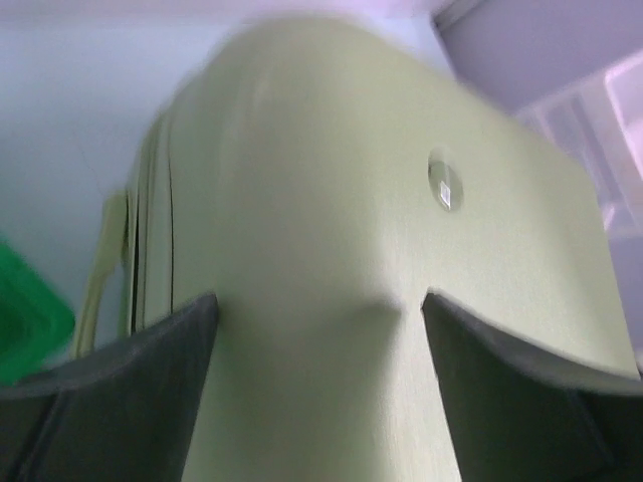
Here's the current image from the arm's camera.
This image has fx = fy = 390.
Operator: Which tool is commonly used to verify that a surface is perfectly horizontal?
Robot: A spirit level
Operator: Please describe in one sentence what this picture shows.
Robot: The picture is a blurry close-up of a large, smooth, off-white object with rounded edges and a small round mark, with two dark gripper fingers in front of it and part of a bright green item at the left.
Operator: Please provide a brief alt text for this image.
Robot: Gripper close to a rounded off-white object
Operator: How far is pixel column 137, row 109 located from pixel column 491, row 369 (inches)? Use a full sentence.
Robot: The segment joining pixel column 137, row 109 and pixel column 491, row 369 has a length of 14 inches.
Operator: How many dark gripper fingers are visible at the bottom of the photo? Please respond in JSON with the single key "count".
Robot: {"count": 2}
